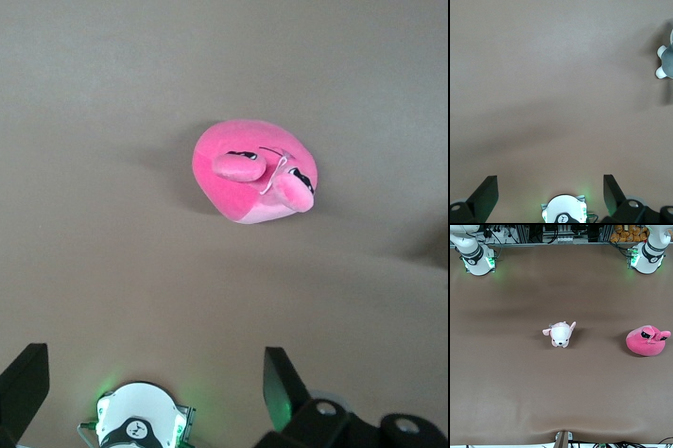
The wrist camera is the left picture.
Input: left/right distance from the fingertips to the pink toy near (252, 184)
Output: right: 103 millimeters
Input: Question for the scene: gripper goes 100 millimeters ahead in its facing direction — is the pink toy near (252, 184) still beyond it?
Output: yes
